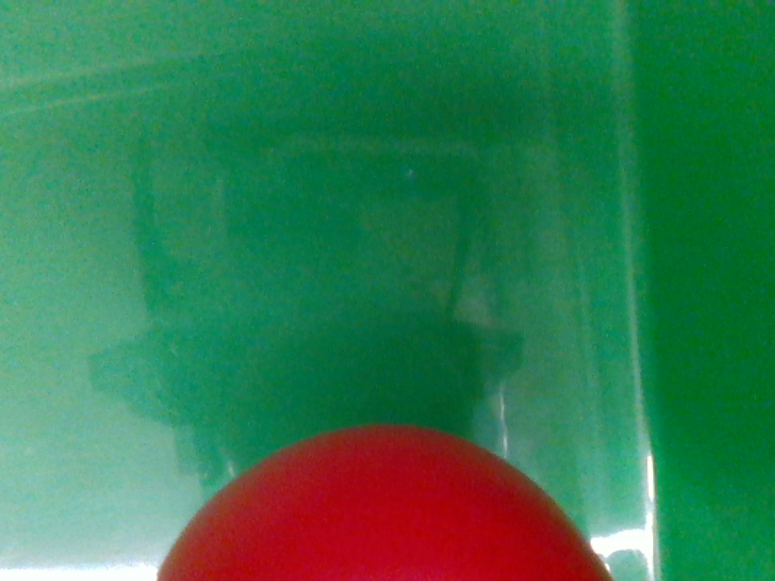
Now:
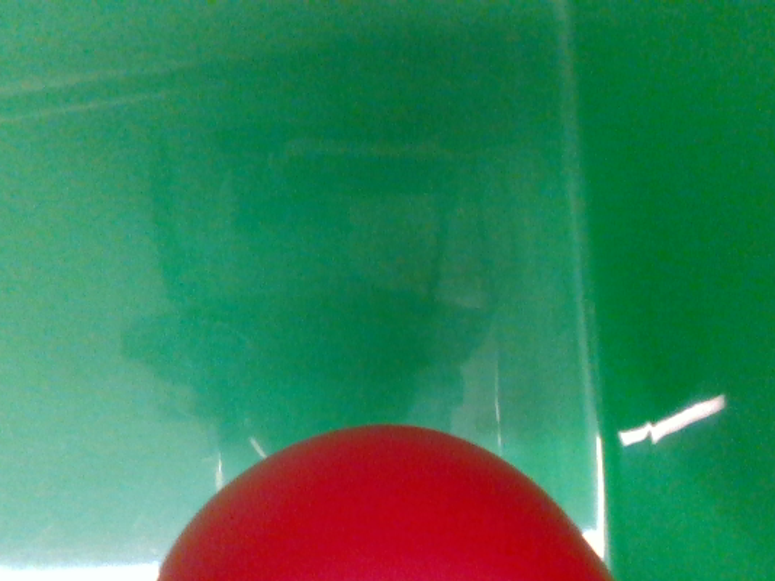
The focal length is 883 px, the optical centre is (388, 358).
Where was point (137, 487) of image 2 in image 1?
[113, 496]
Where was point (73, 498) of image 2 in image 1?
[38, 510]
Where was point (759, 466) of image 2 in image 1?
out of view
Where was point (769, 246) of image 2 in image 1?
out of view
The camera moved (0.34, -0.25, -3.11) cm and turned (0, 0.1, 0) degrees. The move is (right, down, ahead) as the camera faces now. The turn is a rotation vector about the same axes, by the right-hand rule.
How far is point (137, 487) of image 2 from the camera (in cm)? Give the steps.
In image 1: (113, 496)
Lens distortion: small
Without the rotation = (113, 496) rotated by (0, -0.1, 0) degrees = (111, 496)
Disparity in x = 111 - 137 = -26 px
Pixels from centre = 111 - 388 = -277 px
Depth = (focal length × move right - pixels from centre × move ahead) / disparity = (883 × 0.34 - (-277) × (-3.11)) / (-26) = (300.22 - 861.47) / (-26) = -561.25 / (-26) = 21.6 cm
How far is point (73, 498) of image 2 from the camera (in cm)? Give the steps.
In image 1: (38, 510)
Lens distortion: small
Without the rotation = (38, 510) rotated by (0, -0.1, 0) degrees = (36, 510)
Disparity in x = 36 - 73 = -37 px
Pixels from centre = 36 - 388 = -352 px
Depth = (focal length × move right - pixels from centre × move ahead) / disparity = (883 × 0.34 - (-352) × (-3.11)) / (-37) = (300.22 - 1094.72) / (-37) = -794.5 / (-37) = 21.5 cm
